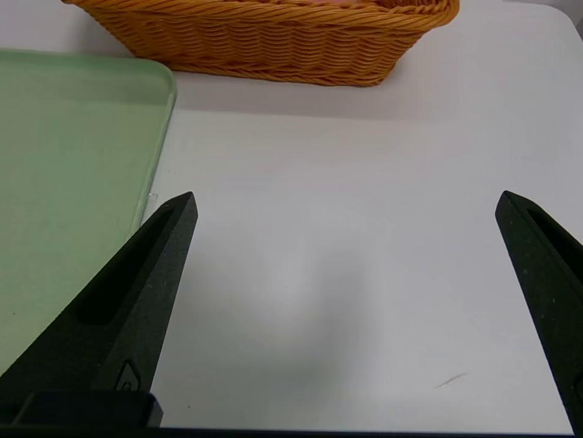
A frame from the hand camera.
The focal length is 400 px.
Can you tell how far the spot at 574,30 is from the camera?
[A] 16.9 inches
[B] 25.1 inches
[A] 16.9 inches
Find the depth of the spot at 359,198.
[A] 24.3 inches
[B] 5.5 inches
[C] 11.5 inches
[C] 11.5 inches
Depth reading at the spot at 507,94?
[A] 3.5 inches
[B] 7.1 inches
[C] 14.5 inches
[C] 14.5 inches
